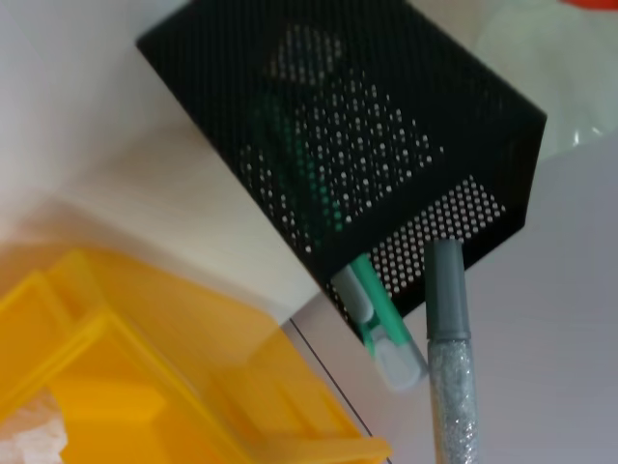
distance camera to the green-handled art knife at <366, 301> (centimetres) = 19.2
distance camera to the spot at pixel <141, 168> (centimetres) = 23.5
distance camera to the spot at pixel <407, 318> (centimetres) = 41.3
distance camera to the spot at pixel <81, 101> (centimetres) = 19.7
distance camera to the spot at pixel <210, 251> (centimetres) = 30.5
distance camera to the spot at pixel <367, 148> (centimetres) = 15.4
direct distance the spot at pixel <141, 168>–the green-handled art knife at <366, 301> (centimetres) = 10.8
lens-to-spot at pixel <403, 158> distance (centimetres) = 15.0
